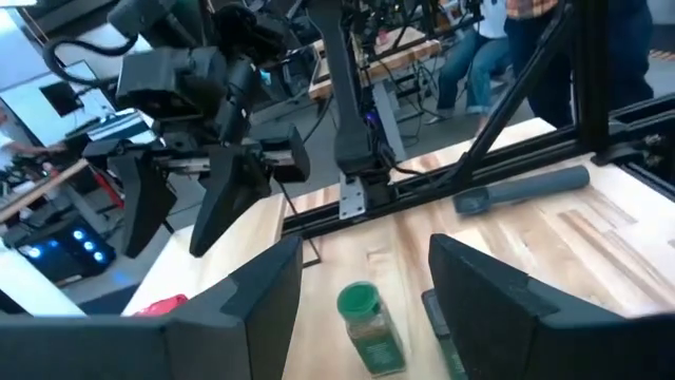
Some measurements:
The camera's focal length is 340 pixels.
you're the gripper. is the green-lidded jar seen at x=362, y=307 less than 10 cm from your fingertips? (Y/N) N.
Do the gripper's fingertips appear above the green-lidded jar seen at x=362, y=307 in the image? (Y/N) Y.
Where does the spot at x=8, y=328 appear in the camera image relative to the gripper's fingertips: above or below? Below.
